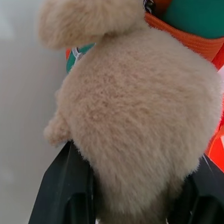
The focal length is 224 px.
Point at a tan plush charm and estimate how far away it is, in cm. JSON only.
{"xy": [139, 116], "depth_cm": 6.1}
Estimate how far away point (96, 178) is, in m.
0.07
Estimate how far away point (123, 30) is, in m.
0.07
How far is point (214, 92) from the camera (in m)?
0.07
